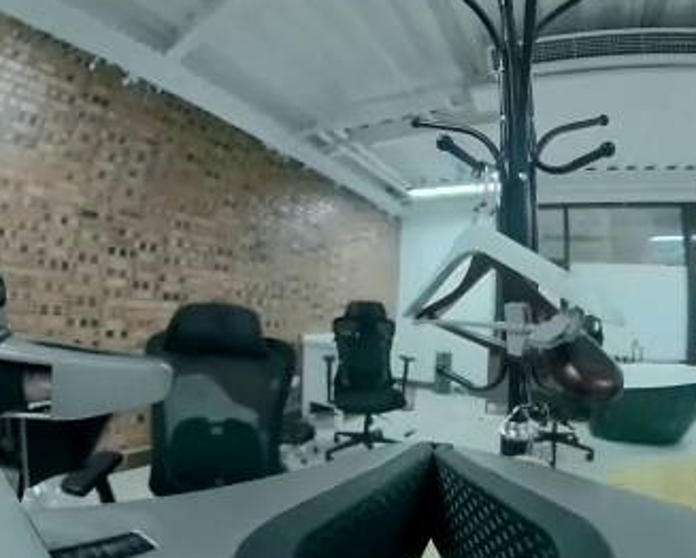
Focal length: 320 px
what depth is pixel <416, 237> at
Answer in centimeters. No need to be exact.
Roughly 706 cm.
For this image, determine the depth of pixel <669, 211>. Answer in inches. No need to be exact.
The camera is 167 in from pixel <669, 211>.
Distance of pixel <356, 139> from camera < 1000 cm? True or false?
true
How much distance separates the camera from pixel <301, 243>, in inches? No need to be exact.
The camera is 187 in from pixel <301, 243>.
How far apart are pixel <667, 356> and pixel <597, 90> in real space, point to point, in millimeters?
I'd say 5135 mm.
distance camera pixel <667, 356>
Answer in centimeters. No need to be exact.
About 406 cm.
